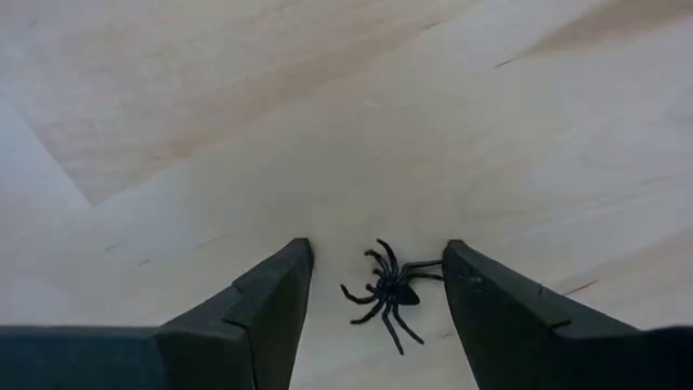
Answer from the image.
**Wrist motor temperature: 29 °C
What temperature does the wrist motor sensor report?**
29 °C

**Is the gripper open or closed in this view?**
It is open.

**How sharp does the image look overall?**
The image looks somewhat soft and slightly blurry.

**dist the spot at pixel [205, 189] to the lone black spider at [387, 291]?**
About 59 mm

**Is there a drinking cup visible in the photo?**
No, there isn't.

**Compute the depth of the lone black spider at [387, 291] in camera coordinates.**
About 104 mm

